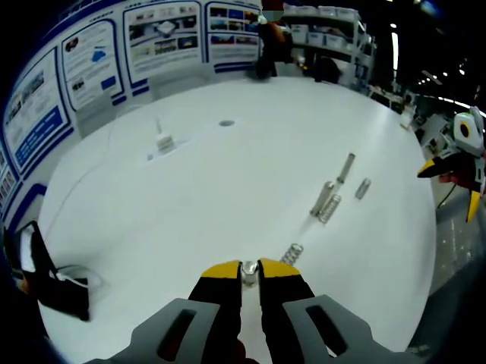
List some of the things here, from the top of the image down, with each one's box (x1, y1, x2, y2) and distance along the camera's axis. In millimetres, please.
1. metal spring: [318, 194, 342, 224]; 216 mm
2. metal spring: [280, 243, 304, 266]; 170 mm

